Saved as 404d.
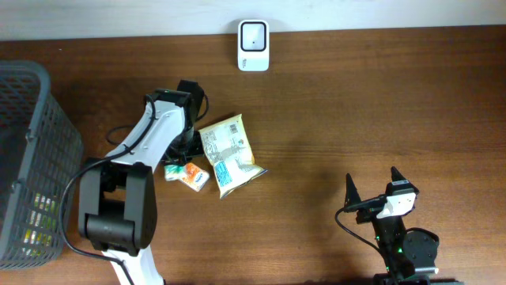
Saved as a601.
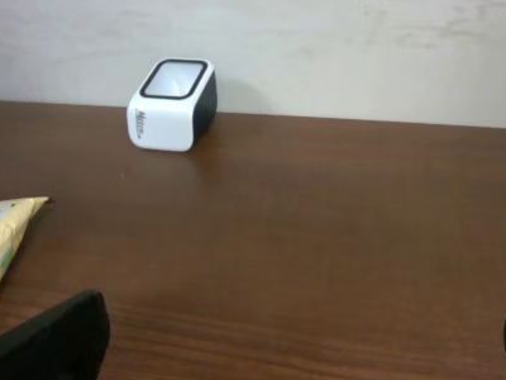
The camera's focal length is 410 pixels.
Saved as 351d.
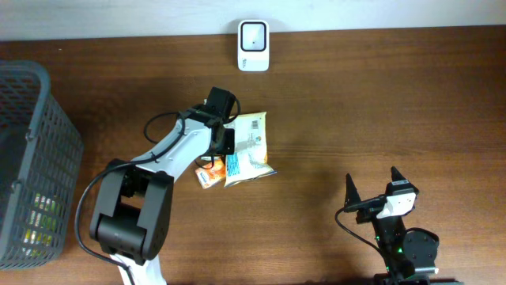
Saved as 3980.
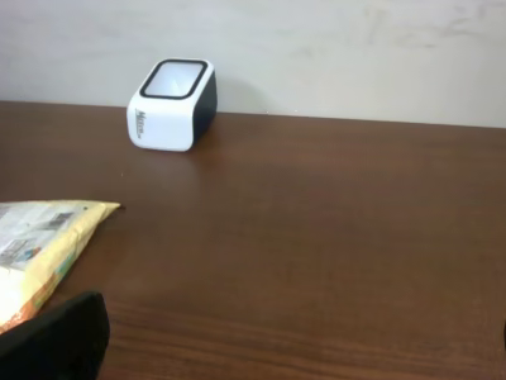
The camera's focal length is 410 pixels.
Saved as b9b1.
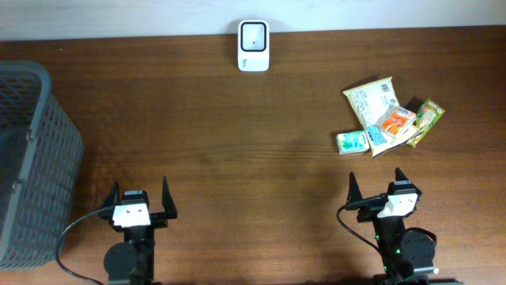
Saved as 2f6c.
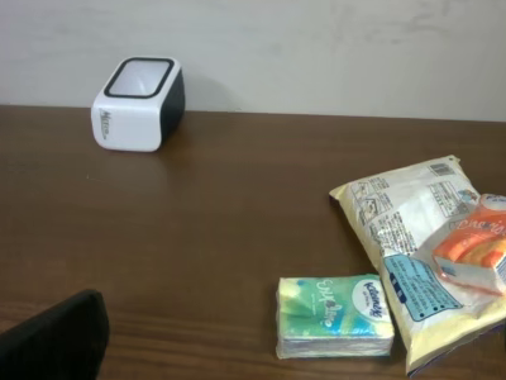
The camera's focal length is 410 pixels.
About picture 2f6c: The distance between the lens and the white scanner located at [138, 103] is 19.7 in.
